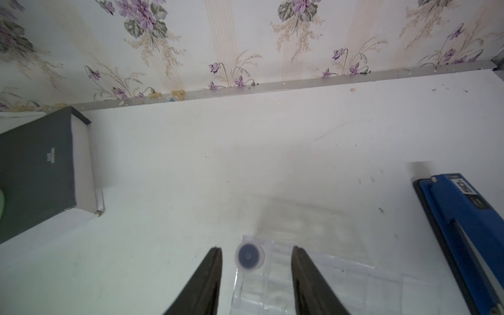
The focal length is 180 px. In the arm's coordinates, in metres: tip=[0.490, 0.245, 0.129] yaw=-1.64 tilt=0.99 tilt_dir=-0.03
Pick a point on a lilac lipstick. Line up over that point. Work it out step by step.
Lilac lipstick: pixel (249, 256)
Spot straight below the gripper: (256, 258)
Error right in the image ~ -0.004 m
Error up in the image ~ 0.000 m
Image right, in the arm's axes = (cos(yaw), sin(yaw)) = (cos(-1.64), sin(-1.64)) = (-0.069, -0.998)
Image up, in the arm's axes = (-sin(yaw), cos(yaw)) = (0.998, -0.069)
Move = error right * image right + error up * image up = -0.004 * (-0.069, -0.998) + 0.000 * (0.998, -0.069) = (0.000, 0.004) m
Target = tip + move = (0.490, 0.245) + (0.000, 0.004) = (0.490, 0.249) m
Length of the move = sqrt(0.000**2 + 0.004**2) = 0.004 m
Already lined up (within 0.02 m)? 0.004 < 0.02, so yes
